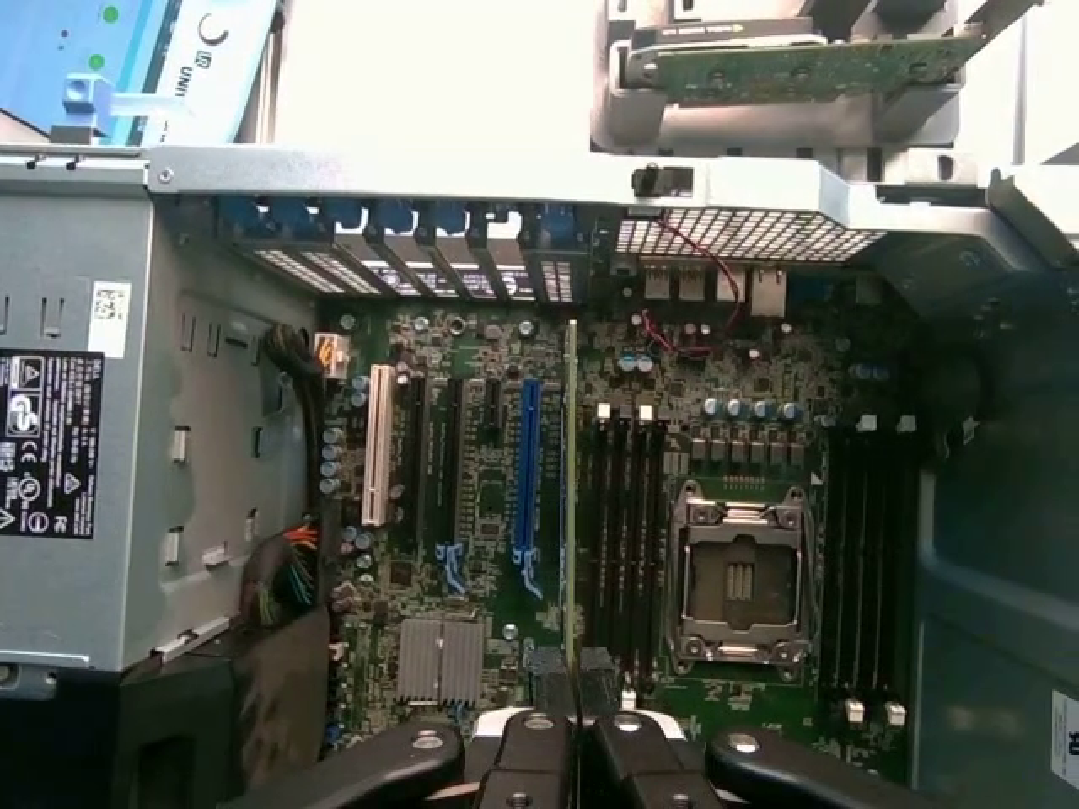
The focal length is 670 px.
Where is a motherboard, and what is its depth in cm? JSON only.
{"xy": [658, 479], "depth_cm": 35.6}
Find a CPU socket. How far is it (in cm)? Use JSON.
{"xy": [735, 590], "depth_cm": 35.1}
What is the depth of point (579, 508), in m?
0.36
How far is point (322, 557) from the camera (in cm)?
34.5
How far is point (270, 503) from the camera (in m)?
0.33
